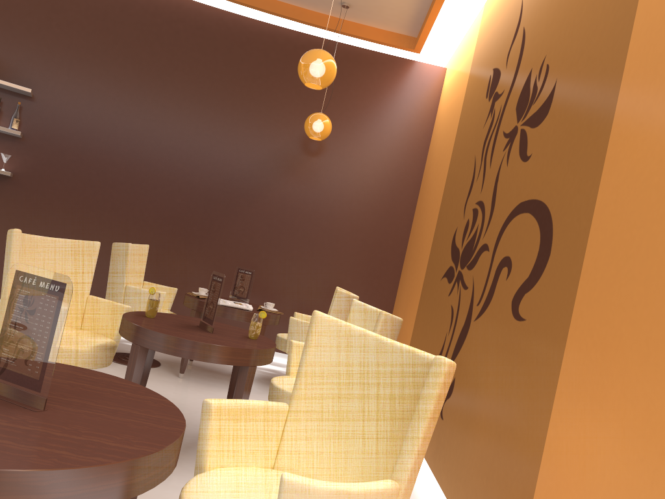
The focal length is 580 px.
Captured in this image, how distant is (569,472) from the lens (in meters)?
1.89

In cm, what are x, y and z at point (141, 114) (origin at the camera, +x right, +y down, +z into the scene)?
(-213, -150, 642)

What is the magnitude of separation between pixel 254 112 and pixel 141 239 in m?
1.94

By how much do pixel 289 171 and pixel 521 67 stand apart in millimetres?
3545

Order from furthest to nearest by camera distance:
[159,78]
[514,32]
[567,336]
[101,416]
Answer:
[159,78], [514,32], [567,336], [101,416]

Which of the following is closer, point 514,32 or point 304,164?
point 514,32

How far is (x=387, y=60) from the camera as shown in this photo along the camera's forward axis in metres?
6.80

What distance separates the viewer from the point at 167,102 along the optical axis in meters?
6.49

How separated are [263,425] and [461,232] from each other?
260 cm

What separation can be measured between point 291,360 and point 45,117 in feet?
14.0

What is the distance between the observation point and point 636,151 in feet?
6.33

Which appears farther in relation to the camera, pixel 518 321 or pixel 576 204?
pixel 518 321

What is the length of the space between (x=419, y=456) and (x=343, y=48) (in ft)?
19.7

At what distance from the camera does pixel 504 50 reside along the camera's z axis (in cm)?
414

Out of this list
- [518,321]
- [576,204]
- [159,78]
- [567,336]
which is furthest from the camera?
[159,78]

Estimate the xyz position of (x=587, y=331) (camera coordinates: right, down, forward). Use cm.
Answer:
(88, 28, 198)

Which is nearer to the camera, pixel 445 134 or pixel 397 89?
pixel 445 134

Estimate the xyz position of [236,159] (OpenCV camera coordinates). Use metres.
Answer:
(-1.10, -1.04, 6.63)

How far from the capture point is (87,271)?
143 inches

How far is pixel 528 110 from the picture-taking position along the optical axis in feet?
10.6

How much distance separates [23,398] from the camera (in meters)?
1.43

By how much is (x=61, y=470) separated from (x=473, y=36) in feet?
17.6

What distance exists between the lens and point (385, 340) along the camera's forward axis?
1.97m
